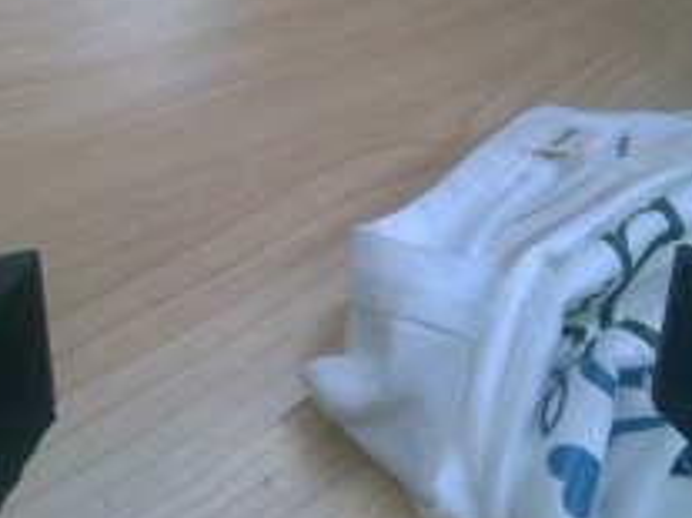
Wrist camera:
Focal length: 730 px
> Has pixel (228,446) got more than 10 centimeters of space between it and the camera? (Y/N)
Y
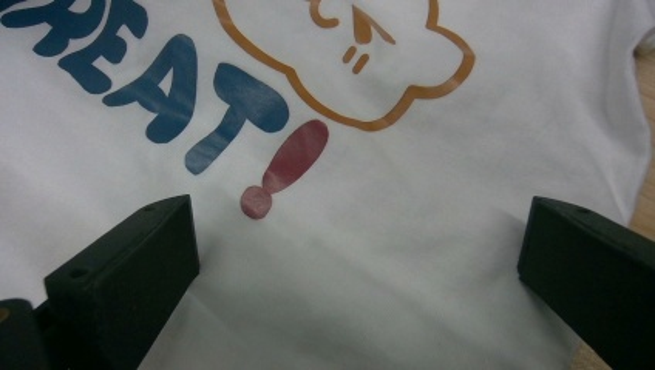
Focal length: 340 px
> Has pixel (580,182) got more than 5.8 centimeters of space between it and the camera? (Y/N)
Y
